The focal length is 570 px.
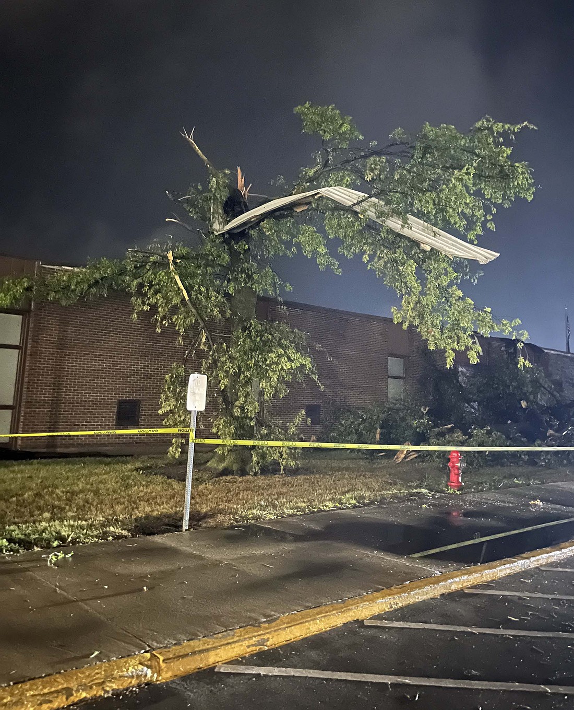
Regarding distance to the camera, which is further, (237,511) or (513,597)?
(237,511)

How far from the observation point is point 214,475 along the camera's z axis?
11.6 m

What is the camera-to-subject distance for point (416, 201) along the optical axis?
10.7m

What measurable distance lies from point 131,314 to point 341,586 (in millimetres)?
12448

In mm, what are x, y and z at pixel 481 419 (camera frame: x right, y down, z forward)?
(6441, 2138, 18906)

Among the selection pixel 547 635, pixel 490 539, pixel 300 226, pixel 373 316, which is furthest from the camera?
pixel 373 316

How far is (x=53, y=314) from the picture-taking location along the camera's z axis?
48.5 ft

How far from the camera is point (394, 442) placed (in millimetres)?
17578

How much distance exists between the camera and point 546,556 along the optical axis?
22.5ft

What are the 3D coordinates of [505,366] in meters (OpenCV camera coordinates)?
(7.86, 0.41, 20.55)

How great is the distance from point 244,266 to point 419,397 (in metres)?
13.2

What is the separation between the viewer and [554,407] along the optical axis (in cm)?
1984

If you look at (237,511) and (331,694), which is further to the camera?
(237,511)

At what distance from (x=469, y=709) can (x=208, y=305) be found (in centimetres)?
866

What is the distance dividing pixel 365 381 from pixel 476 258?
10135 mm

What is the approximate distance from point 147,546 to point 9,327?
10303mm

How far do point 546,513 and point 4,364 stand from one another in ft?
41.6

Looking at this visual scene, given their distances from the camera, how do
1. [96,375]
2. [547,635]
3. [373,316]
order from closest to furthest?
1. [547,635]
2. [96,375]
3. [373,316]

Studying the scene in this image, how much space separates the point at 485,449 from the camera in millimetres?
10719

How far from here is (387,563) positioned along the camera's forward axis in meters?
6.14

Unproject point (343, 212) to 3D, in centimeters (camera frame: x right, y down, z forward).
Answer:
(118, -296, 1188)

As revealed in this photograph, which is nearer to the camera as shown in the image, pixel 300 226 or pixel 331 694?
pixel 331 694

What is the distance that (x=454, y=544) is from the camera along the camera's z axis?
23.6ft
